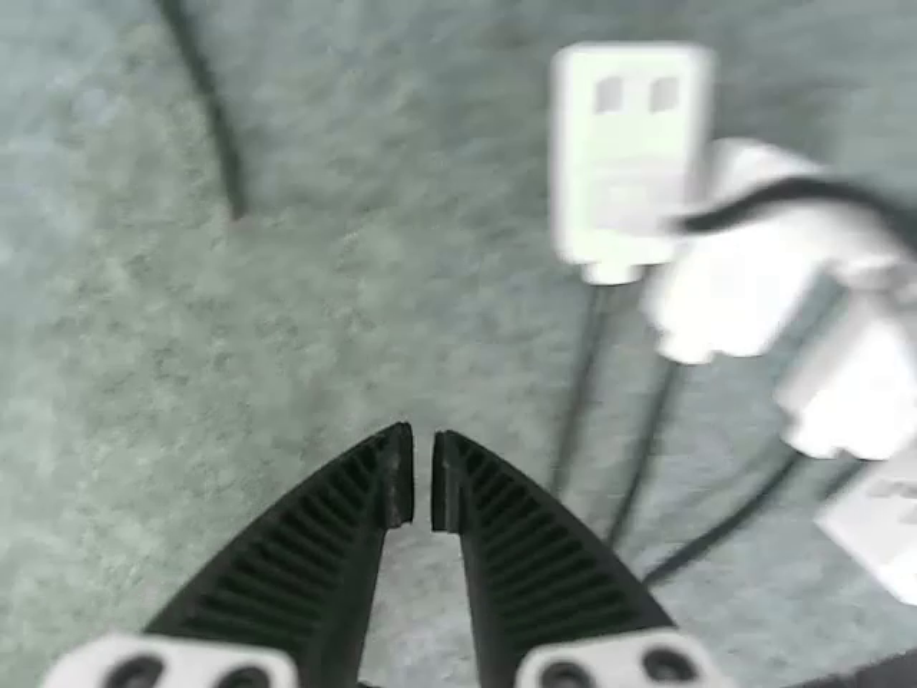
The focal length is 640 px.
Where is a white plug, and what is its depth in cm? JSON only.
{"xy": [632, 101], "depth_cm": 14.6}
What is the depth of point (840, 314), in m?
0.181
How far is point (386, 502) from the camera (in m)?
0.109
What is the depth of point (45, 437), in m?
0.194
